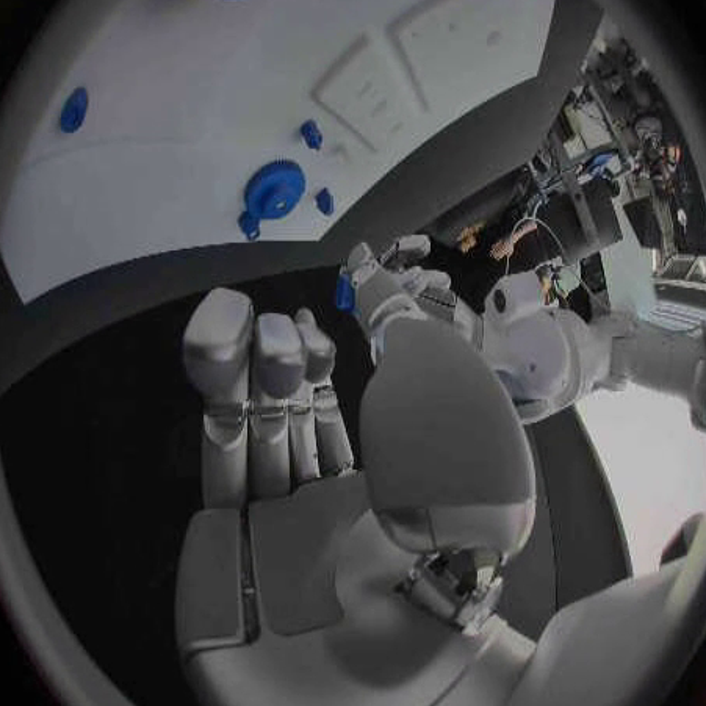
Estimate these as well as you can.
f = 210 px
The spot at pixel x=237, y=194 is how far from the camera? Answer in mm. Tell me briefly.
It's about 155 mm away.

Would you say the spot at pixel x=321, y=160 is behind the spot at pixel x=439, y=210, depth-wise, from the camera's view?
No

Distance from camera: which is greater, the spot at pixel x=260, y=257 or the spot at pixel x=249, y=163? Tell me briefly.
That's the spot at pixel x=260, y=257.

how about the spot at pixel x=226, y=219, is it farther than 79 mm from the camera
Yes

What distance is the spot at pixel x=287, y=157 from the camera at? Answer in mm. Tell me briefly.
I'd estimate 151 mm.

